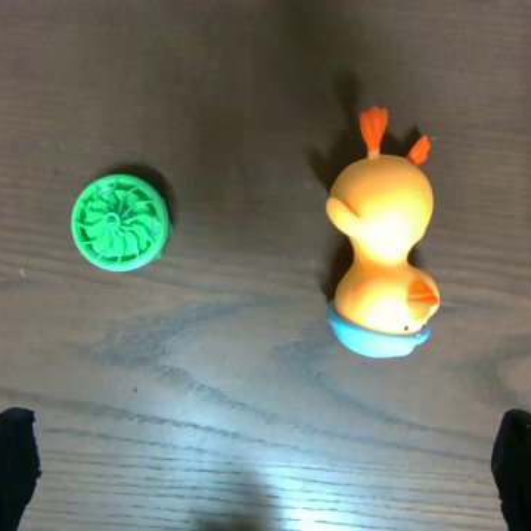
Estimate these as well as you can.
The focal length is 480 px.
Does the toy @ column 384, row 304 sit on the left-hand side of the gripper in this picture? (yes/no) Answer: no
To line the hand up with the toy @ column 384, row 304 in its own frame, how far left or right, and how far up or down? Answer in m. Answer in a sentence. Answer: To center the toy @ column 384, row 304 on the tool axis, the gripper moves 0.061 metres right and 0.047 metres down.
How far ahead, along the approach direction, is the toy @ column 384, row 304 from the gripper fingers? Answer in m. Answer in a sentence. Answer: The approach depth from the fingertips to the toy @ column 384, row 304 is about 0.130 metres.
